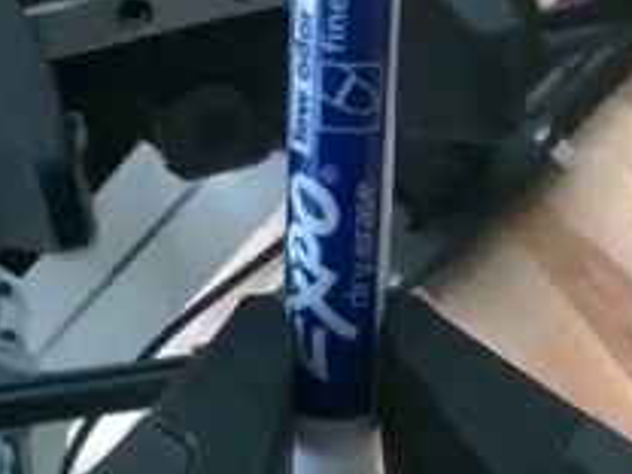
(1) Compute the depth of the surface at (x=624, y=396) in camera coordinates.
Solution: Roughly 41.3 centimetres
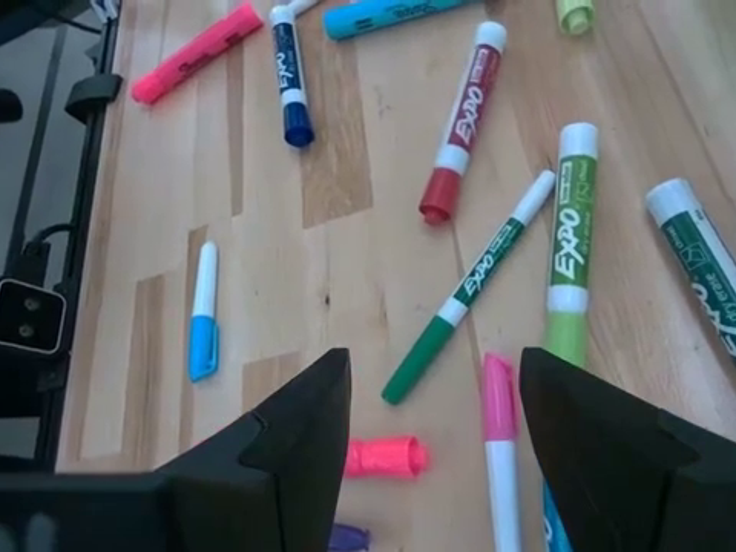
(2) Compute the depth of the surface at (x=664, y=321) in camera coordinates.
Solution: Roughly 20.1 centimetres
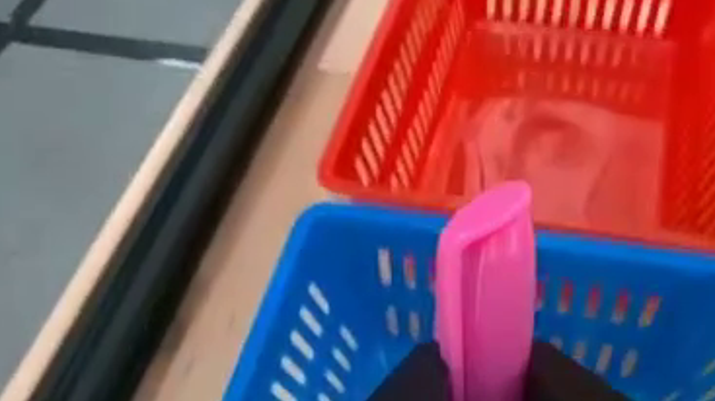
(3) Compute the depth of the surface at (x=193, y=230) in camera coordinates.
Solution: Roughly 23.5 centimetres
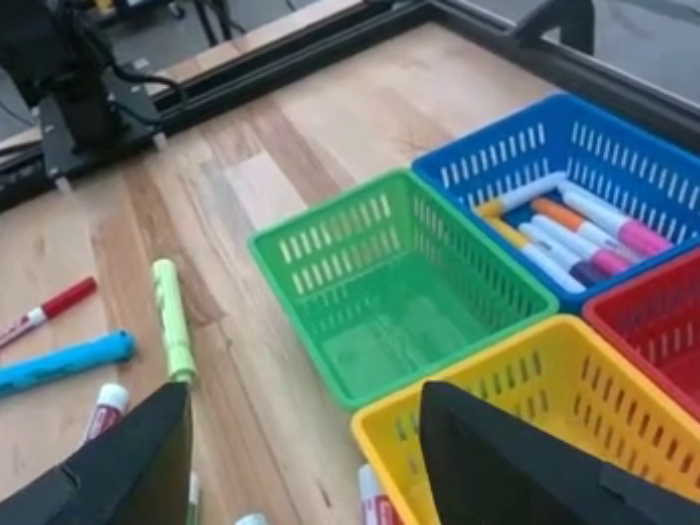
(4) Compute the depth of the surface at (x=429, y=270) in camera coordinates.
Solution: Roughly 42.9 centimetres
